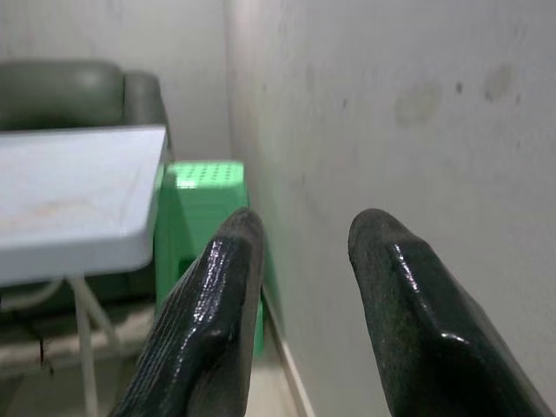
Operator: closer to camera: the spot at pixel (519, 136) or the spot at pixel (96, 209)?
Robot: The spot at pixel (519, 136).
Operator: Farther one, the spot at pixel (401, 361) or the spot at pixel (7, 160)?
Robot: The spot at pixel (7, 160).
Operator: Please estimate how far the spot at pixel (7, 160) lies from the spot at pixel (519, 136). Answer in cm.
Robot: Around 94.3 cm.
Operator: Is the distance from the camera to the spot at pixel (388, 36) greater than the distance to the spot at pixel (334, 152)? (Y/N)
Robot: N.
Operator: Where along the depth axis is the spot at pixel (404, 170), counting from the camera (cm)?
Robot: Around 42.1 cm.
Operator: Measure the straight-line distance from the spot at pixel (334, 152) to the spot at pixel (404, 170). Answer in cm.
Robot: Around 21.2 cm.
